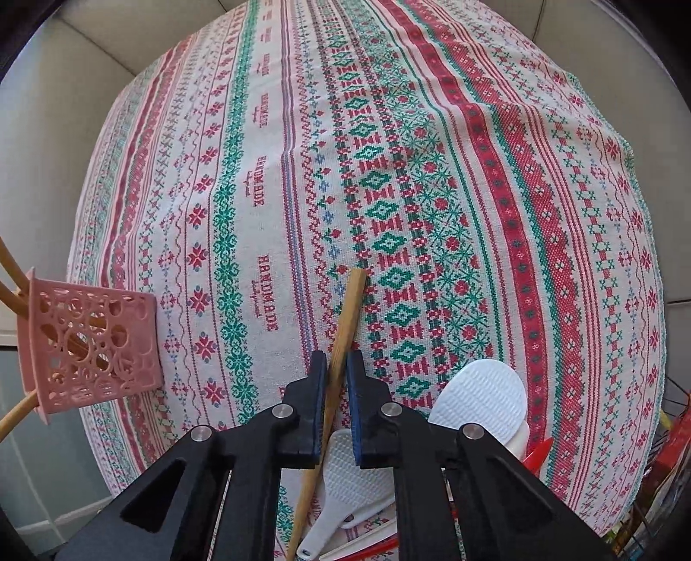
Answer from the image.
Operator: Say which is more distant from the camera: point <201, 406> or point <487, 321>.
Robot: Point <201, 406>.
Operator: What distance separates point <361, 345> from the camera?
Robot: 0.128 m.
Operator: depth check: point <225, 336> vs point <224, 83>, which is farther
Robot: Point <224, 83>.
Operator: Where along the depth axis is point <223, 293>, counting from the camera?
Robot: 0.147 m.
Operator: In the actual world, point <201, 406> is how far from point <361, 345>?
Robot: 0.113 m.
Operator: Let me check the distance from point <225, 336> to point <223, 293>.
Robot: 0.026 m.
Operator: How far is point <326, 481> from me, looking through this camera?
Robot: 0.124 m.
